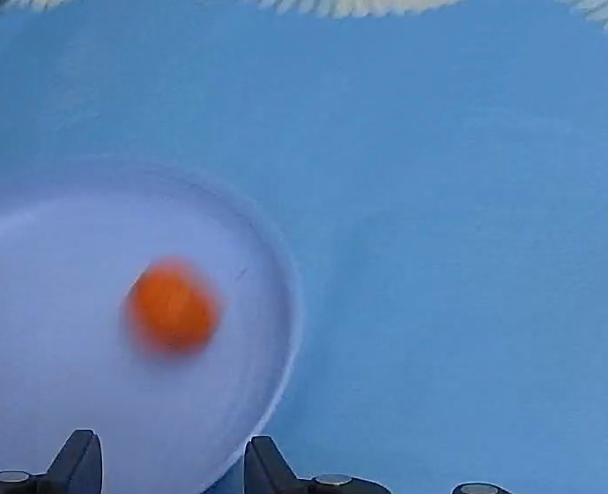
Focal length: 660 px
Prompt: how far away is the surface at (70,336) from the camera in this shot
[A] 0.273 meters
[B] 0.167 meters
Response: A

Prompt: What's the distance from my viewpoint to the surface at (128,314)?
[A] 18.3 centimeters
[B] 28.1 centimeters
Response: B

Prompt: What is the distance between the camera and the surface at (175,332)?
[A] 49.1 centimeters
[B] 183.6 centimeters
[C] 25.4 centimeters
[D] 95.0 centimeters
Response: C

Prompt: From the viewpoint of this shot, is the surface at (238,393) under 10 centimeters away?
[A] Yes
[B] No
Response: B

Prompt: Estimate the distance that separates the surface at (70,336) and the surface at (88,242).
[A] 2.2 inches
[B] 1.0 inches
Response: A

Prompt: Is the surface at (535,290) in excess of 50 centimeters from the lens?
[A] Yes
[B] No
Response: B

